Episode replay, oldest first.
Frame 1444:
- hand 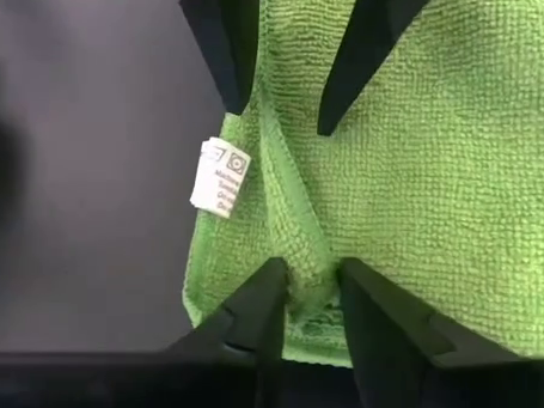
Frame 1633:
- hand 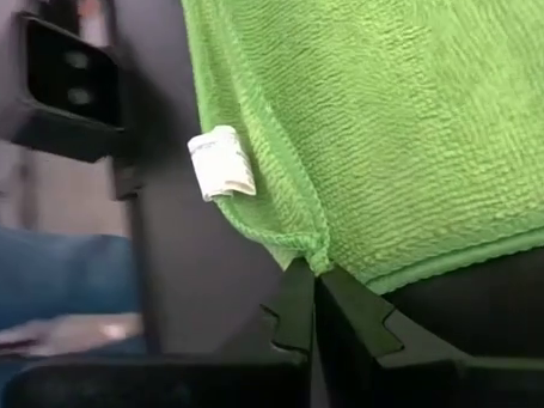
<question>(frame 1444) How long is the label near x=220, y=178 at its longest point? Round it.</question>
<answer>2 cm.</answer>
